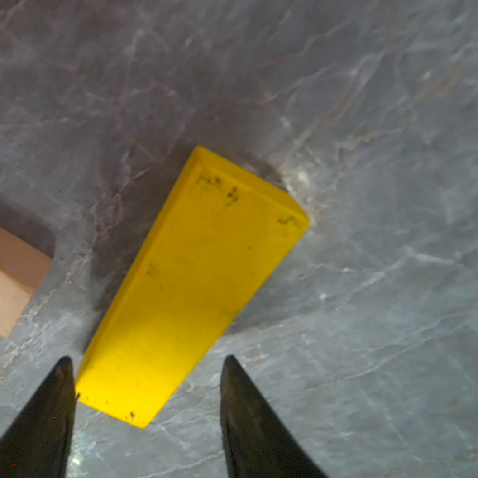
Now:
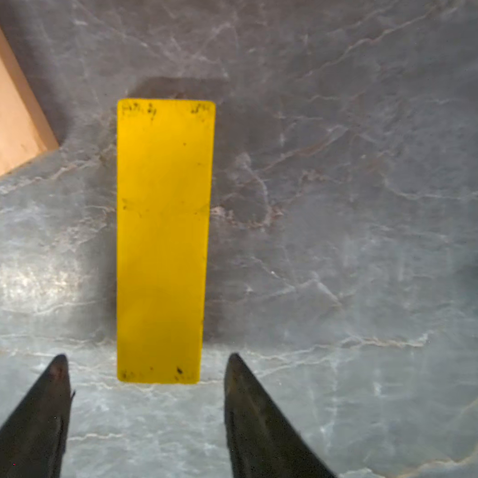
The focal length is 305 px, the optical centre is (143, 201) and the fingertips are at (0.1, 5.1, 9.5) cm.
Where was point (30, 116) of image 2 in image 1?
[2, 271]
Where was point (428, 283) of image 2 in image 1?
out of view
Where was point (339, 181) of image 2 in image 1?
[398, 129]
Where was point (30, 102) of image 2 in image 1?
out of view
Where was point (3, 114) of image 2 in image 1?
out of view
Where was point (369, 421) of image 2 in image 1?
out of view
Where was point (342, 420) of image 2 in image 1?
out of view
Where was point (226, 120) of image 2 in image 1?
[202, 140]
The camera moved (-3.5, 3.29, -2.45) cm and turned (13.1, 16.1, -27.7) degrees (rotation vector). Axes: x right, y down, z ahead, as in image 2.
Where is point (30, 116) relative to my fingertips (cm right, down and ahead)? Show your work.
Match in image 1: (2, 271)
Lens distortion: small
With the camera's turn undone = (2, 271) rotated by (-13.1, -16.1, 27.7) degrees = (-175, 249)
Parallax in x = -175 - 30 = -205 px
Pixels from centre = -175 - 143 = -318 px
Depth = (focal length * move right - pixels from centre * move ahead) / parallax = (305 * (-3.5) - (-318) * (-2.45)) / (-205) = (-1067.5 - 779.1) / (-205) = -1846.6 / (-205) = 9.0 cm
Right of the camera: about -3.4 cm
Down from the camera: about -2.3 cm
Offset = (right, down, depth) - fingertips = (-3.4, -2.3, 9.0) - (0.1, 5.1, 9.5) = (-3.5, -7.4, -0.5) cm
Between the fingers? no
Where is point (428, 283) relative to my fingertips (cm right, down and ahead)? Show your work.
Match in image 1: out of view, so can't triangulate
Estimated depth: about 11.7 cm
Right of the camera = (x - centre x) * depth / focal length = (428 - 143) * 11.7 / 305 = 10.9 cm
Down from the camera = (y - centre y) * depth / focal length = (283 - 201) * 11.7 / 305 = 3.1 cm
Offset = (right, down, depth) - fingertips = (10.9, 3.1, 11.7) - (0.1, 5.1, 9.5) = (10.8, -2.0, 2.2) cm
Between the fingers? no
